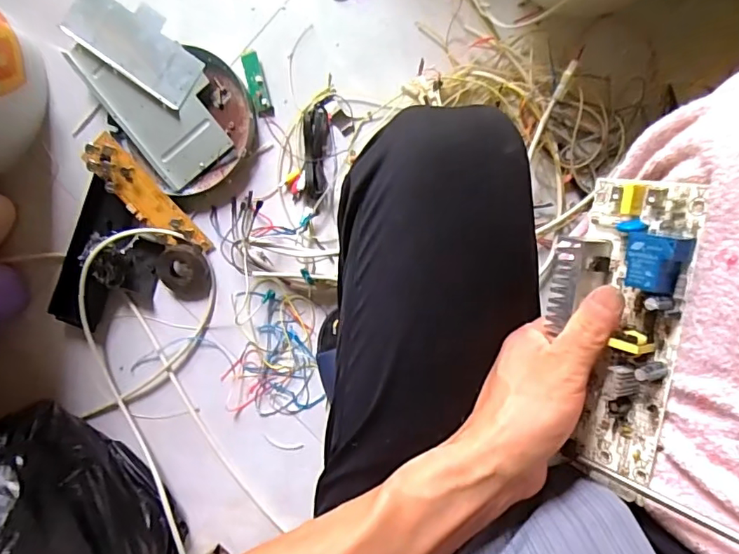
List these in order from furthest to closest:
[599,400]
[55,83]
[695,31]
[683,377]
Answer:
[55,83] > [695,31] > [599,400] > [683,377]

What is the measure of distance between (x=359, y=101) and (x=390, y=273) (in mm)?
433

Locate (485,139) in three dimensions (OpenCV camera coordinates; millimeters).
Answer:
(74, -88, 331)

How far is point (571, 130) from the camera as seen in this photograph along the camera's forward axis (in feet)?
2.117

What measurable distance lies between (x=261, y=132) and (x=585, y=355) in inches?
21.65

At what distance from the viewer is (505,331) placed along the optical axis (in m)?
0.344

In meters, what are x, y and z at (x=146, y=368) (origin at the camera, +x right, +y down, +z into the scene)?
(-0.325, 0.133, 0.753)

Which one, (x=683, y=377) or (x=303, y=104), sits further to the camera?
(x=303, y=104)

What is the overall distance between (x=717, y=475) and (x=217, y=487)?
65.4 centimetres

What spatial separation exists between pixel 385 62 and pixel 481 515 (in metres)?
0.581

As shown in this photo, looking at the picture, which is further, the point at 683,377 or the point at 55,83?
the point at 55,83

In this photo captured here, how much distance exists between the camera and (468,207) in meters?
0.330

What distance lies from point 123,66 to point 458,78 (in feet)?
1.469

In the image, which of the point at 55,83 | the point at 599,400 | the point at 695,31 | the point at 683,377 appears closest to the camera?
the point at 683,377

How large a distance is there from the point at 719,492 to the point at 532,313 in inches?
5.69

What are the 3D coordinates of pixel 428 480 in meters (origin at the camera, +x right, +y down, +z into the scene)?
(0.033, 0.116, 0.296)

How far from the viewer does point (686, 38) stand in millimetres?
640

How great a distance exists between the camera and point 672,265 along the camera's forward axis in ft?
0.953

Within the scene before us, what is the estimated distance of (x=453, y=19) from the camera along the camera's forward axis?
0.671m

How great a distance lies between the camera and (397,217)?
1.088 ft

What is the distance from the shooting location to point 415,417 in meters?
0.321

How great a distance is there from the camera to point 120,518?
2.222 ft

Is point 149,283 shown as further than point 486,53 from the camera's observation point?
Yes
